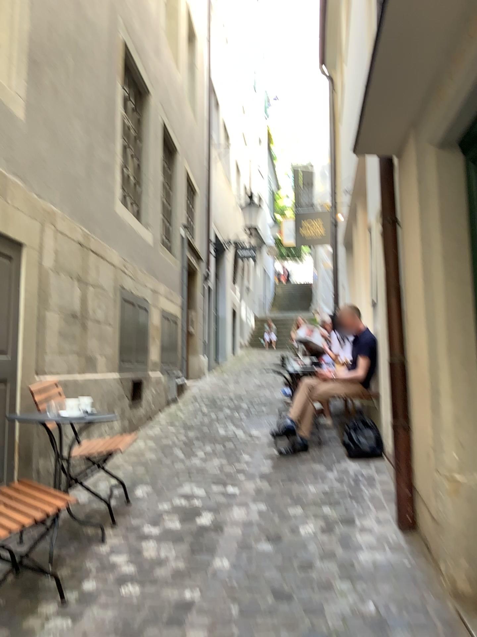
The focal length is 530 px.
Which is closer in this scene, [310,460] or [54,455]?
[54,455]

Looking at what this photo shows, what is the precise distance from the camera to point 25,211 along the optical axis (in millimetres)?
3344

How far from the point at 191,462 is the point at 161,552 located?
1799mm

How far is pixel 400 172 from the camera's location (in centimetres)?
317

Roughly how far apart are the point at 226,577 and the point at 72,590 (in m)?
0.74

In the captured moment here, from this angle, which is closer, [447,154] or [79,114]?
[447,154]

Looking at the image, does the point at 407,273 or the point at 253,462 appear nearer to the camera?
the point at 407,273

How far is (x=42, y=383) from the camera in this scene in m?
3.03

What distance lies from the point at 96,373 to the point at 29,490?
2047 mm

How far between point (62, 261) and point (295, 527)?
2.49m

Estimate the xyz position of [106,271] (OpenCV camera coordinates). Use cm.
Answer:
(-124, -42, 494)

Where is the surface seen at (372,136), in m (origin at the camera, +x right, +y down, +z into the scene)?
(0.74, -1.00, 2.96)

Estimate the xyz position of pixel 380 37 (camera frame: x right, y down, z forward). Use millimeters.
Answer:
(559, -1109, 2105)

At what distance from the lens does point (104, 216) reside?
4875mm

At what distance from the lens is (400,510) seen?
3.14 m

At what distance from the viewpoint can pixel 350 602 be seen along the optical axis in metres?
2.40

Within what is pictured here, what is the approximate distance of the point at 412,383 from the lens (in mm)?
3098

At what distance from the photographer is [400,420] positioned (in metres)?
3.19

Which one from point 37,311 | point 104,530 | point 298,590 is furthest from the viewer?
point 37,311

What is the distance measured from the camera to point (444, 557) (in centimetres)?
252

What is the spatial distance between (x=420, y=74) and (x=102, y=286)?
3304mm

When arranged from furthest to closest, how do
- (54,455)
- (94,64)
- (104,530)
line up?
1. (94,64)
2. (104,530)
3. (54,455)

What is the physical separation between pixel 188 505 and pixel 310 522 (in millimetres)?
886
